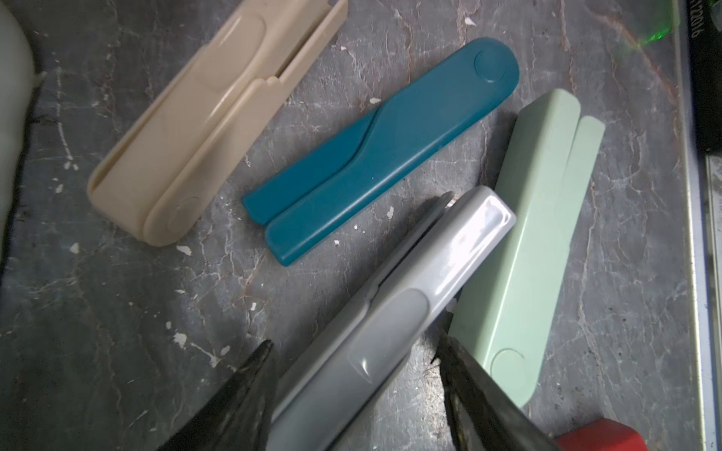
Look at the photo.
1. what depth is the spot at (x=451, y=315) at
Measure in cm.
13
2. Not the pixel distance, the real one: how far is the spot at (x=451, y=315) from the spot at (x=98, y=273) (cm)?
16
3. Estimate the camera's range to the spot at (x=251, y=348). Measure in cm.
12
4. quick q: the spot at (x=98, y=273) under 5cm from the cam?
No
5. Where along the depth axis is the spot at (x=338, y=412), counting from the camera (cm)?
9
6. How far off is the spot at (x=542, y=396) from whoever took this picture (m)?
0.13
